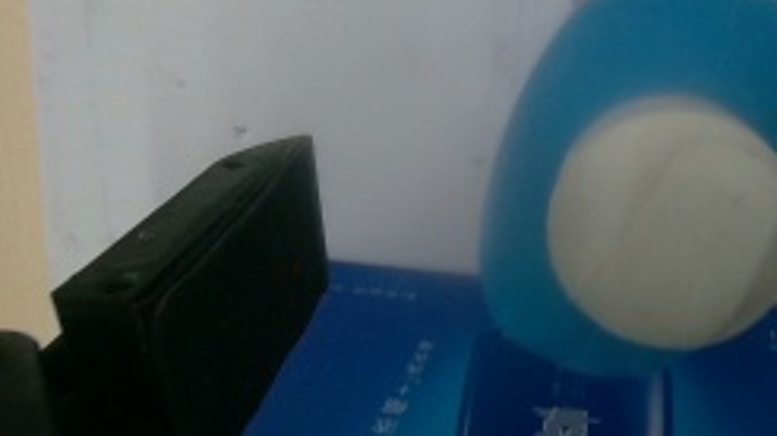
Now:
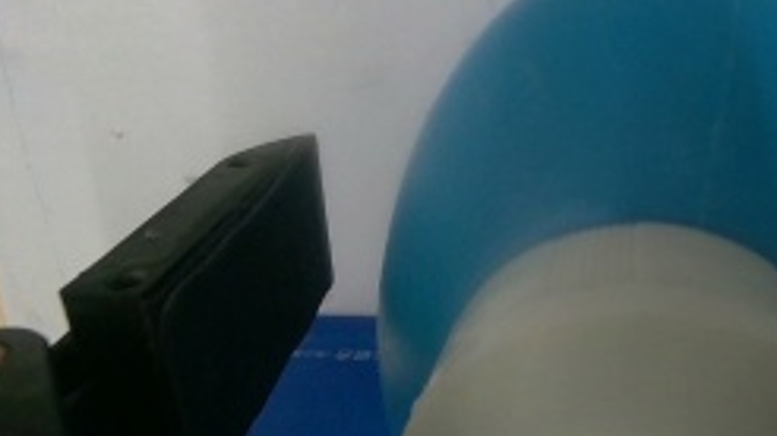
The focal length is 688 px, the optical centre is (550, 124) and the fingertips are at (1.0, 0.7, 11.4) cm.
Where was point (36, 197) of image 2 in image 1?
[94, 131]
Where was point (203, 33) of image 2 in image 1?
[271, 4]
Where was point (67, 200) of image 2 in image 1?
[123, 137]
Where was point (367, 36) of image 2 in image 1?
[412, 23]
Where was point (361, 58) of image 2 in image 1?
[405, 41]
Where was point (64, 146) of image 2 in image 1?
[129, 89]
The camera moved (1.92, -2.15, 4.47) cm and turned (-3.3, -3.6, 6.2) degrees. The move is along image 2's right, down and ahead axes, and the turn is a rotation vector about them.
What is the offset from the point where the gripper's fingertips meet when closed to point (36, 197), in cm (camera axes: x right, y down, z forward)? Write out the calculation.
Same point in image 1: (94, 131)
Lens distortion: small
Corrected for the turn = (94, 131) rotated by (3.3, 3.6, -6.2) degrees = (155, 137)
Shift in x = 155 − 36 = 119 px
Pixels from centre = 155 − 550 = -395 px
Depth = (focal length × move right − pixels from centre × move ahead) / shift = (688 × 1.92 − (-395) × 4.47) / 119 = (1320.96 − (-1765.65)) / 119 = 3086.61 / 119 = 25.9 cm
Right of the camera ≈ -19.6 cm
Down from the camera ≈ 2.8 cm
From the fingertips = (right, down, depth) − fingertips = (-19.6, 2.8, 25.9) − (1.0, 0.7, 11.4) = (-20.6, 2.1, 14.5) cm
Between the fingers? no
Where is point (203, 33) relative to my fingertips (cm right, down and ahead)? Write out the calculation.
Same point in image 1: (271, 4)
Lens distortion: small
Corrected for the turn = (271, 4) rotated by (3.3, 3.6, -6.2) degrees = (304, -6)
Shift in x = 304 − 203 = 101 px
Pixels from centre = 304 − 550 = -246 px
Depth = (focal length × move right − pixels from centre × move ahead) / shift = (688 × 1.92 − (-246) × 4.47) / 101 = (1320.96 − (-1099.62)) / 101 = 2420.58 / 101 = 24.0 cm
Right of the camera = (x − centre x) × depth / focal length = (203 − 550) × 24.0 / 688 = -12.1 cm
Down from the camera = (y − centre y) × depth / focal length = (33 − 124) × 24.0 / 688 = -3.2 cm
From the fingertips = (right, down, depth) − fingertips = (-12.1, -3.2, 24.0) − (1.0, 0.7, 11.4) = (-13.1, -3.9, 12.6) cm
Between the fingers? no
